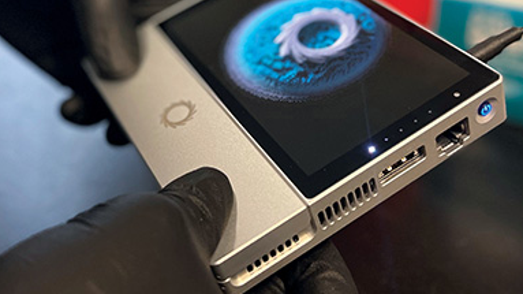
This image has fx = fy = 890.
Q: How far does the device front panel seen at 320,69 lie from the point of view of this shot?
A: 328 mm from the camera.
